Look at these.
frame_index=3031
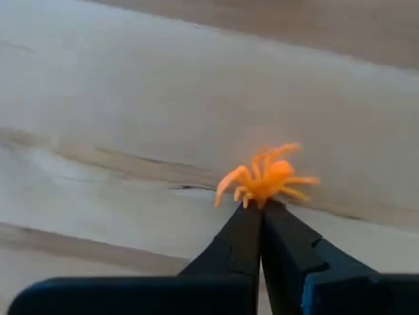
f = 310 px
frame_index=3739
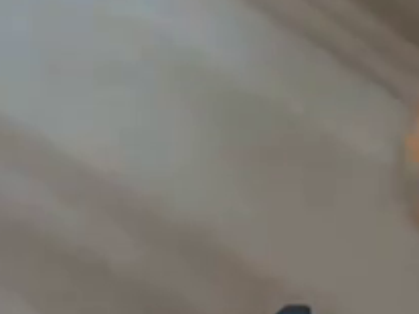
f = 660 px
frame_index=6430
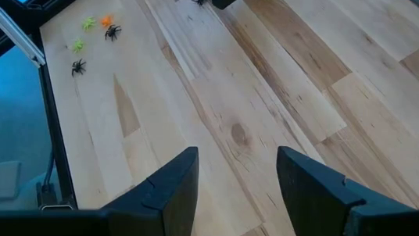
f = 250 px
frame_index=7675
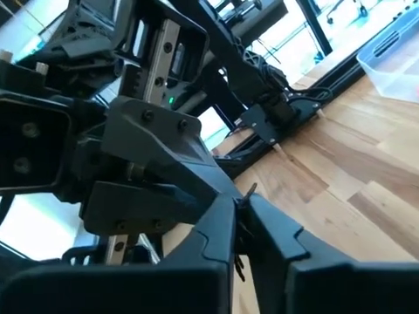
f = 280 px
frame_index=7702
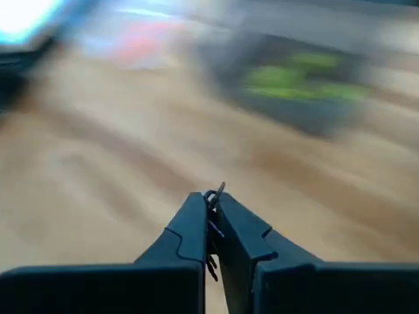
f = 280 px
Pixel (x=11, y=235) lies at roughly 39 centimeters from the camera.
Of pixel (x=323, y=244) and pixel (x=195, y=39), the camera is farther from pixel (x=195, y=39).
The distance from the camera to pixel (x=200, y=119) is 38 centimeters.
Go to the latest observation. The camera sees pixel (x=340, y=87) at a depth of 34 centimeters.
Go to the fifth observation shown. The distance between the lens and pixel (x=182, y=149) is 37 centimeters.
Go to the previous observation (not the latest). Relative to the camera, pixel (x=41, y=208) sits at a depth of 329 centimeters.
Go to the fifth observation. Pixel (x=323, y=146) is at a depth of 32 centimeters.
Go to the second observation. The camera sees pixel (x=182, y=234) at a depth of 16 centimeters.
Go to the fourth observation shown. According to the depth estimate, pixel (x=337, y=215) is 37 centimeters from the camera.
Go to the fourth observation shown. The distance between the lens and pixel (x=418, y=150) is 36 centimeters.
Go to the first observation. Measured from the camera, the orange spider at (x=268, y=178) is 10 centimeters away.
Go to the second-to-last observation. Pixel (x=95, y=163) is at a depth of 16 centimeters.
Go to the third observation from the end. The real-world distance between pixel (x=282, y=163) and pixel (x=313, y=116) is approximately 21 centimeters.
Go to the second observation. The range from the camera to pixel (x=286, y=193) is 15 centimeters.
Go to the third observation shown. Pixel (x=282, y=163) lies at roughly 10 centimeters from the camera.
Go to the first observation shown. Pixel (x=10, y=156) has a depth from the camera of 12 centimeters.
